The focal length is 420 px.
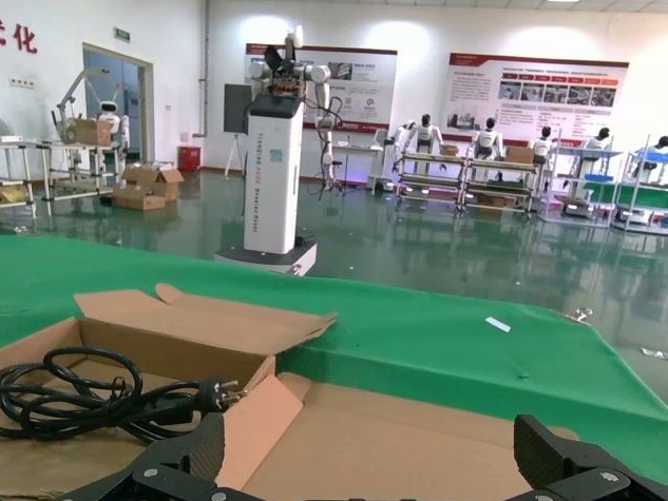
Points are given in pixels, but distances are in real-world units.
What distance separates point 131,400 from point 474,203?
588.4 cm

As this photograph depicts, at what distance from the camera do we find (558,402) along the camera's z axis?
456 mm

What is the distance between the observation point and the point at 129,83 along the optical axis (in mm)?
5861

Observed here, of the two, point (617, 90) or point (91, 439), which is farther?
point (617, 90)

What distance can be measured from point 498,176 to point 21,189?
5518 mm

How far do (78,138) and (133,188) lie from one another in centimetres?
78.0

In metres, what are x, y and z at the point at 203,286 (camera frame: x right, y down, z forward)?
(-0.237, 0.065, 0.749)

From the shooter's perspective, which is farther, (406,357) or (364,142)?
(364,142)

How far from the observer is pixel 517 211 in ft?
18.635

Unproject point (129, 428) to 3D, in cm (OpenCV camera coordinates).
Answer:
(-18.1, 15.8, 36.3)

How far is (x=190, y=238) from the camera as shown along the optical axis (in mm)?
3756

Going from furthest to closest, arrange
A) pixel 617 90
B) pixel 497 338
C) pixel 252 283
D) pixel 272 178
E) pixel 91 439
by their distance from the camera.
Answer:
pixel 617 90 > pixel 272 178 > pixel 252 283 > pixel 497 338 > pixel 91 439

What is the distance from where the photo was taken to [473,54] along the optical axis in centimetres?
590.7

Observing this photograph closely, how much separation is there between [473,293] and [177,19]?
6072mm

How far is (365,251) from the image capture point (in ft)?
12.136

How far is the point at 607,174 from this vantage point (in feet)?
17.419

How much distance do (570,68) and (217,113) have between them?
17.489ft

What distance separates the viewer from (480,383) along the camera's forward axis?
473mm

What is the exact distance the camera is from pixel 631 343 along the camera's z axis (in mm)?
2391

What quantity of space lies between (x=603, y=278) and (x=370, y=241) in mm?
2035

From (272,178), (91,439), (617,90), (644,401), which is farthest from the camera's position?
(617,90)

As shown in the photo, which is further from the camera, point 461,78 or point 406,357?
point 461,78

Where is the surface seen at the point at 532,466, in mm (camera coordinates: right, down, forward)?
(67, 73, 138)
